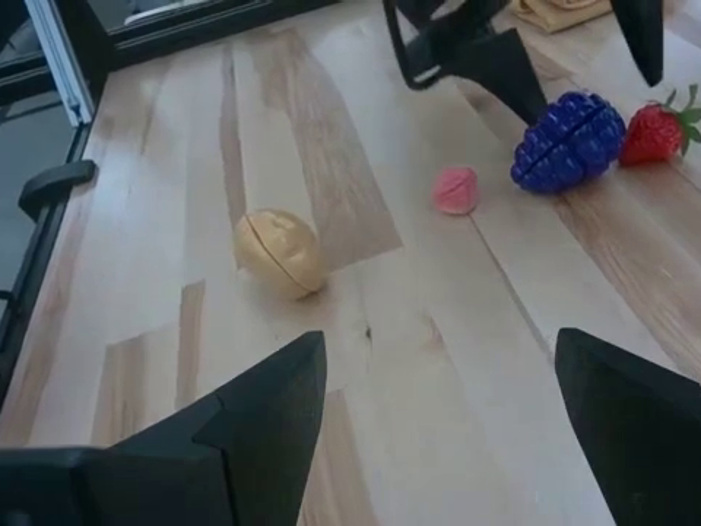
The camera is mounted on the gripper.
Q: Which way should you move, and how far in each direction, so you point directly at the red green-leafed strawberry?
A: 140 mm to the right / 33 mm up.
Q: How far is it from the fingertips to the small pink ball at 456,195?
A: ~177 mm.
Q: If we only count the gripper's forward direction, how far is the red green-leafed strawberry from the fingertips?
A: ~181 mm.
